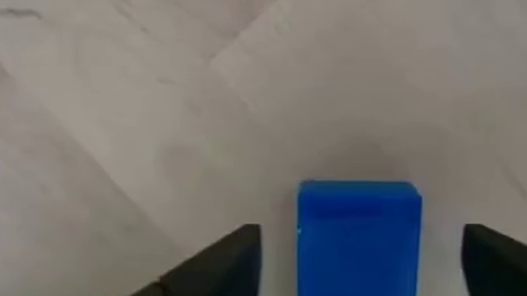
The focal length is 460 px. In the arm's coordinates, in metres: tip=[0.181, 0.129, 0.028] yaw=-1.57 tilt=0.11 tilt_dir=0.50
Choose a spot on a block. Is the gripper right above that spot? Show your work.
Block: pixel (360, 215)
Where the gripper would land: (359, 208)
Gap right in the image ≈ 0.000 m
Gap up in the image ≈ -0.002 m
Image right, in the arm's axes = (cos(yaw), sin(yaw)) = (cos(-1.57), sin(-1.57)) = (0.001, -1.000)
Image up, in the arm's axes = (-sin(yaw), cos(yaw)) = (1.000, 0.001)
Move = gap right * image right + gap up * image up = 0.000 * (0.001, -1.000) + (-0.002) * (1.000, 0.001) = (-0.002, 0.000) m
Goal = tip + move = (0.181, 0.129) + (-0.002, 0.000) = (0.179, 0.129) m
Distance to move = sqrt((-0.002)^2 + 0.000^2) = 0.002 m
Lined up (within 0.02 m)? 0.002 < 0.02, so yes
